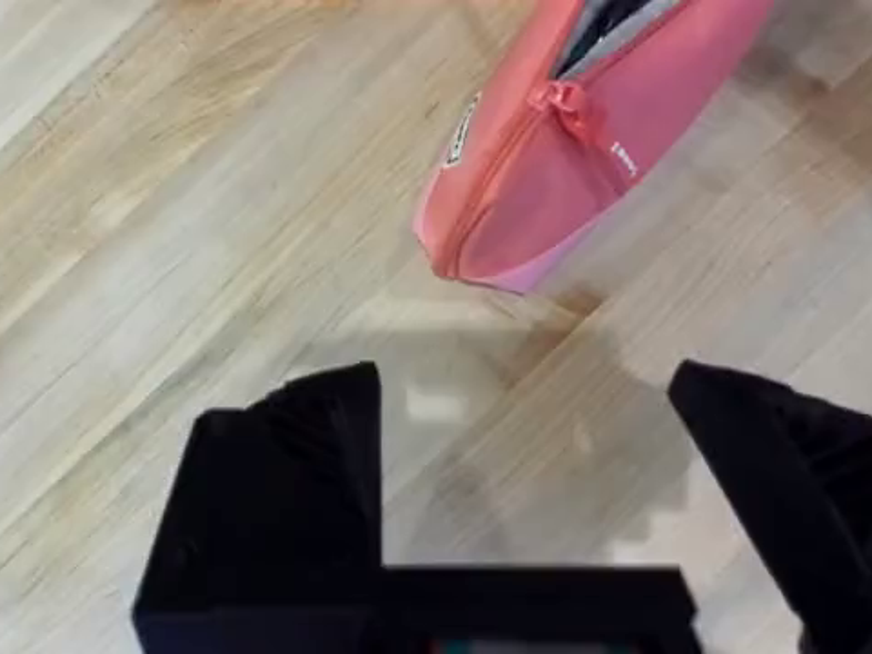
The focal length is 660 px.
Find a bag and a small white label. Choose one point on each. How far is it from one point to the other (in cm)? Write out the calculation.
Bag: pixel (613, 71), depth ≈ 28.8 cm
Small white label: pixel (456, 146), depth ≈ 32.0 cm
Gap in the image plane ≈ 6.8 cm
Depth gap = 32.0 - 28.8 = 3.2 cm
Distance = √(gap in the image plane² + depth gap²) = √(6.8² + 3.2²) = 7.5 cm
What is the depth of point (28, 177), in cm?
40.8
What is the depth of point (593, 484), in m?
0.351
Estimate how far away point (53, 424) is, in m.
0.390
